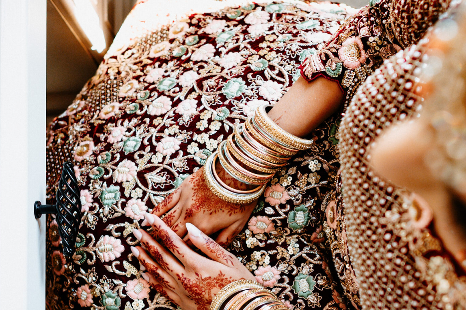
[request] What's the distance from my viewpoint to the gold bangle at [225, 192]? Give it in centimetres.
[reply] 59 centimetres
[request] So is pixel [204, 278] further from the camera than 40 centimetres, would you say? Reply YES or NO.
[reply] YES
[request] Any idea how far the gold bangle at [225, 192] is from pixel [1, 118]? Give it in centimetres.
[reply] 25 centimetres
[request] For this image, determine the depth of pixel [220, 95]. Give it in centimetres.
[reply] 64 centimetres
